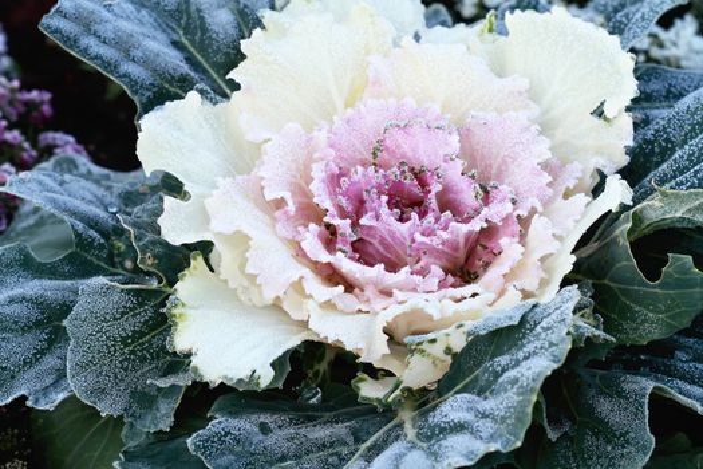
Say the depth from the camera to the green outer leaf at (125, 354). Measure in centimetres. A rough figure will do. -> 70 centimetres
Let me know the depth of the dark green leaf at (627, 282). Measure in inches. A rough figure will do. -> 26 inches
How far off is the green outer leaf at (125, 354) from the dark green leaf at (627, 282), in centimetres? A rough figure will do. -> 23 centimetres
